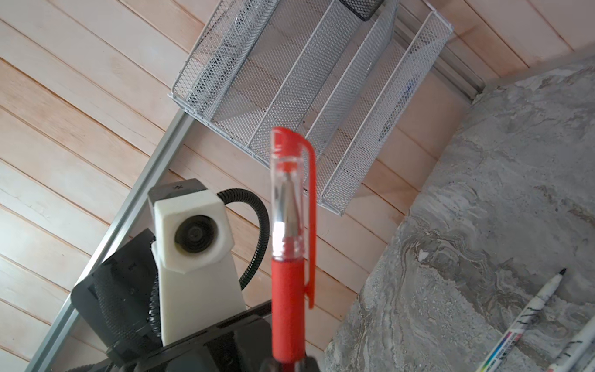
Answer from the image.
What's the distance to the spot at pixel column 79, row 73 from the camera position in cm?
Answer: around 51.3 cm
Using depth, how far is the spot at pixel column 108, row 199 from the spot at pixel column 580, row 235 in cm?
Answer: around 66.4 cm
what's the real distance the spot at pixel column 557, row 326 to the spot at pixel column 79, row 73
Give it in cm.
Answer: around 72.5 cm
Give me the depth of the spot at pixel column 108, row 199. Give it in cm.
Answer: around 52.6 cm
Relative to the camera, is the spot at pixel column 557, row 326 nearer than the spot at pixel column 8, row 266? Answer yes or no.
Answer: yes
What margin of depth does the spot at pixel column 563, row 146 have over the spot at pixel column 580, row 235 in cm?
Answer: around 7.2 cm
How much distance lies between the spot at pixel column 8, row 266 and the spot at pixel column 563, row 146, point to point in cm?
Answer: around 86.3 cm
